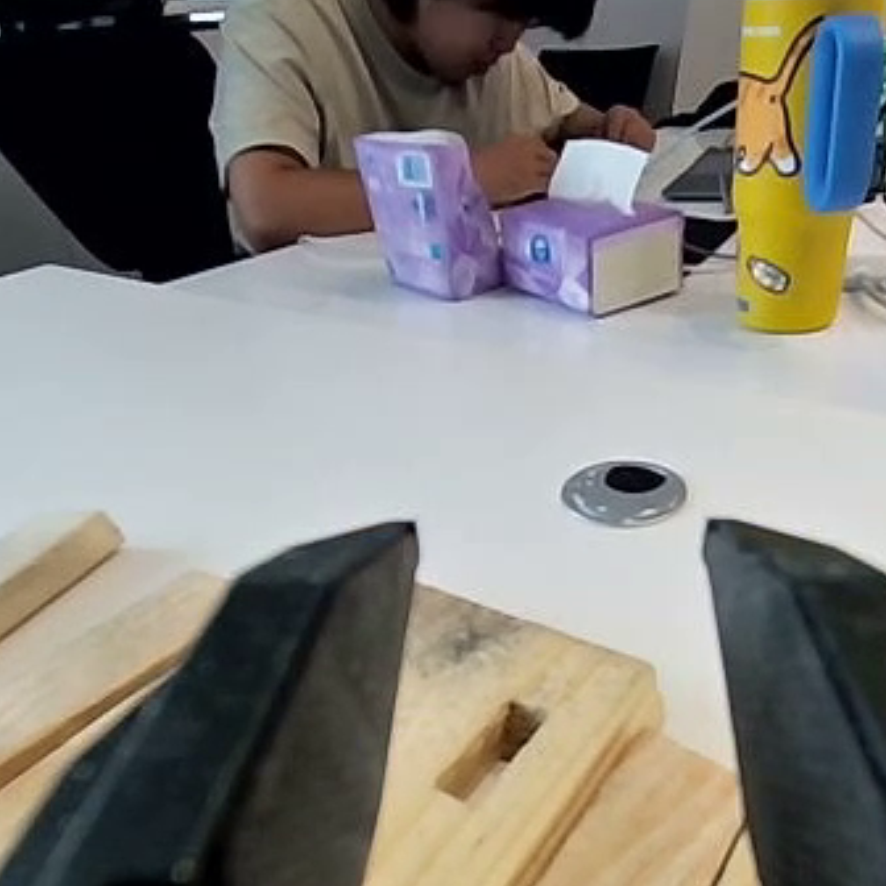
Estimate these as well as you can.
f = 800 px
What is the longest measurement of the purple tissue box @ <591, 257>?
5.6 inches.
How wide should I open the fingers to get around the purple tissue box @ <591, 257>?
3.3 inches.
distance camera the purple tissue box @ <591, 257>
22.5 inches.
